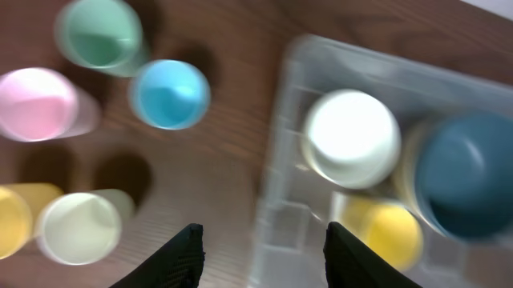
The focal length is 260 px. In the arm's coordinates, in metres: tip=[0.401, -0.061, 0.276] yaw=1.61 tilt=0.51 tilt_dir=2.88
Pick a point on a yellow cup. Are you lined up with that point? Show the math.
Yellow cup: pixel (26, 198)
Spot straight below the gripper: (224, 172)
Offset right in the image ≈ -0.213 m
Offset up in the image ≈ -0.022 m
Image right, in the arm's axes = (cos(yaw), sin(yaw)) = (cos(1.61), sin(1.61)) = (-0.039, 0.999)
Image up, in the arm's axes = (-sin(yaw), cos(yaw)) = (-0.999, -0.039)
Move = offset right × image right + offset up × image up = -0.213 × (-0.039, 0.999) + (-0.022) × (-0.999, -0.039) = (0.030, -0.212) m
Target = tip + move = (0.401, -0.061) + (0.030, -0.212) = (0.431, -0.273) m
Length of the move = √(0.030² + (-0.212)²) = 0.214 m
Lined up (within 0.02 m)? 0.214 ≥ 0.02, so no
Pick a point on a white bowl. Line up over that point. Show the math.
White bowl: pixel (351, 137)
Spot straight below the gripper: (224, 172)
Offset right in the image ≈ 0.177 m
Offset up in the image ≈ 0.053 m
Image right, in the arm's axes = (cos(yaw), sin(yaw)) = (cos(1.61), sin(1.61)) = (-0.039, 0.999)
Image up, in the arm's axes = (-sin(yaw), cos(yaw)) = (-0.999, -0.039)
Move = offset right × image right + offset up × image up = 0.177 × (-0.039, 0.999) + 0.053 × (-0.999, -0.039) = (-0.060, 0.175) m
Target = tip + move = (0.401, -0.061) + (-0.060, 0.175) = (0.341, 0.114) m
Length of the move = √((-0.060)² + 0.175²) = 0.185 m
Lined up already (within 0.02 m)? 0.185 ≥ 0.02, so no
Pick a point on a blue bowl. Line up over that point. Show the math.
Blue bowl: pixel (463, 170)
Spot straight below the gripper: (224, 172)
Offset right in the image ≈ 0.356 m
Offset up in the image ≈ 0.004 m
Image right, in the arm's axes = (cos(yaw), sin(yaw)) = (cos(1.61), sin(1.61)) = (-0.039, 0.999)
Image up, in the arm's axes = (-sin(yaw), cos(yaw)) = (-0.999, -0.039)
Move = offset right × image right + offset up × image up = 0.356 × (-0.039, 0.999) + 0.004 × (-0.999, -0.039) = (-0.018, 0.355) m
Target = tip + move = (0.401, -0.061) + (-0.018, 0.355) = (0.383, 0.294) m
Length of the move = √((-0.018)² + 0.355²) = 0.355 m
Lined up already (within 0.02 m)? 0.355 ≥ 0.02, so no
